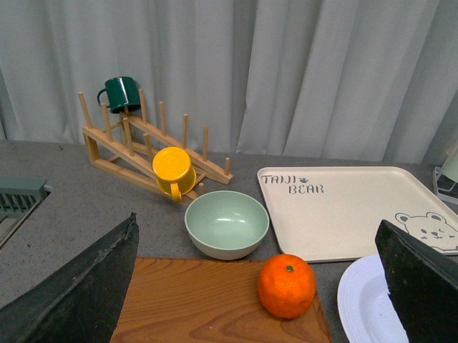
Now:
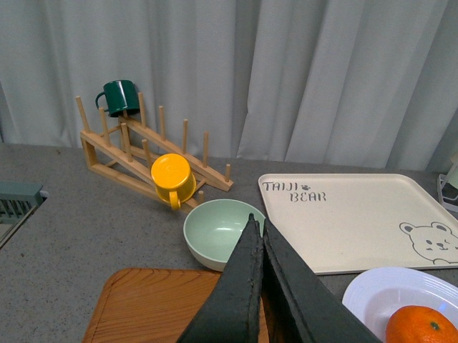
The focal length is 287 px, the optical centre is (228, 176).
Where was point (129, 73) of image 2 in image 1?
[129, 70]
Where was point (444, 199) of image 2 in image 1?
[439, 190]
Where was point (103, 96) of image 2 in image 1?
[104, 93]
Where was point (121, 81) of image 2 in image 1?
[122, 77]
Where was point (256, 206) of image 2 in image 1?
[255, 197]
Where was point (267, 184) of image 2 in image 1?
[266, 177]
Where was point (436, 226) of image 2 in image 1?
[431, 216]
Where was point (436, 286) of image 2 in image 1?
hidden
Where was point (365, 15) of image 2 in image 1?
[360, 10]
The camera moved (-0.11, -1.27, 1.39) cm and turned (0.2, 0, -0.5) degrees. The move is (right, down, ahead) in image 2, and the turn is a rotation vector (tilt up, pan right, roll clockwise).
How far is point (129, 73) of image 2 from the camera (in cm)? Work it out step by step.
In image 1: (129, 70)
Lens distortion: small
With the camera's turn undone = (129, 70) rotated by (-0.2, 0, 0.5) degrees = (130, 70)
Disparity in y = 70 - 73 = -3 px, too small to triangulate
Estimated depth ≈ 64.2 cm
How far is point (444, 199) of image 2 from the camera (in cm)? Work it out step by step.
In image 1: (439, 190)
Lens distortion: small
With the camera's turn undone = (439, 190) rotated by (-0.2, 0, 0.5) degrees = (439, 193)
Disparity in y = 193 - 199 = -6 px, too small to triangulate
Estimated depth ≈ 64.1 cm
